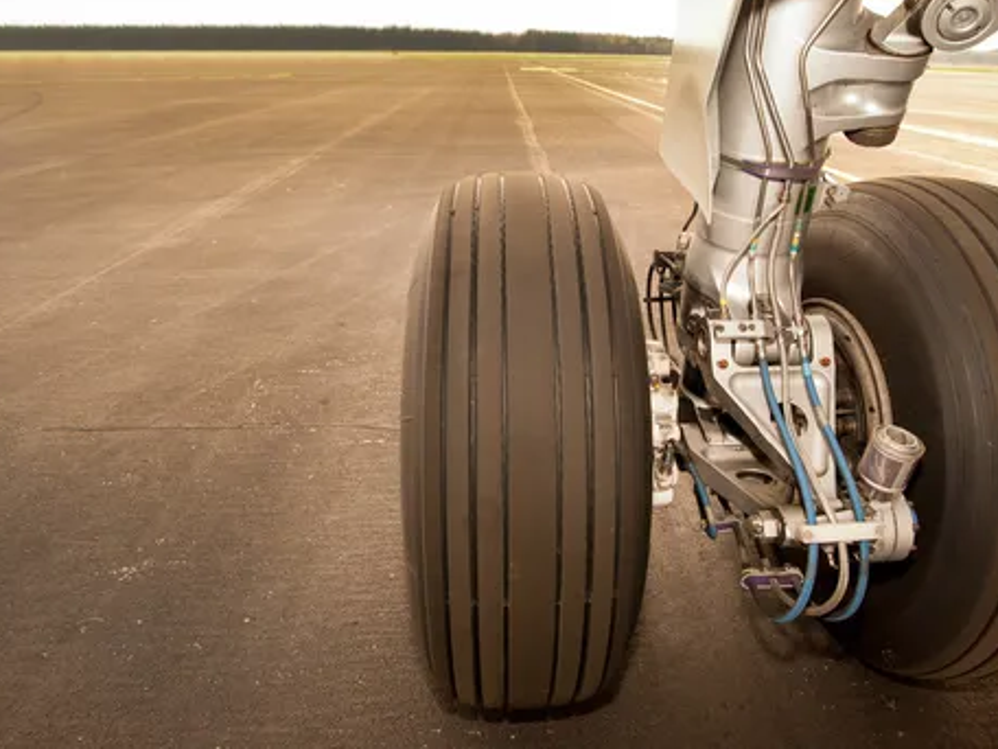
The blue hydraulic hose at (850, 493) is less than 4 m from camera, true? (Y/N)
Y.
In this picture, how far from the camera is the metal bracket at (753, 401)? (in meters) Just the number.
1.84
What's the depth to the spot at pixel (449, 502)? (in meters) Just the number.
1.48
